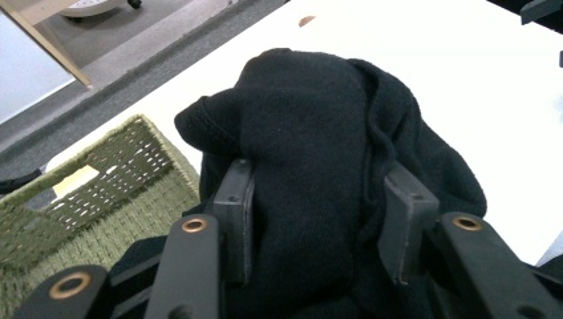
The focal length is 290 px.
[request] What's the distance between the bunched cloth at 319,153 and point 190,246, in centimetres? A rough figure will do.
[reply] around 5cm
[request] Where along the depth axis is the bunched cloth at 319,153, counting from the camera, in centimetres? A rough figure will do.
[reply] around 9cm
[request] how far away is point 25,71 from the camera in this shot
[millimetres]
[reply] around 1179mm
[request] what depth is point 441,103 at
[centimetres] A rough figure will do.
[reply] around 44cm
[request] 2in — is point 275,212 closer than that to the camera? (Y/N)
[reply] N
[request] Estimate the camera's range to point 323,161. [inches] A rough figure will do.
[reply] around 3in
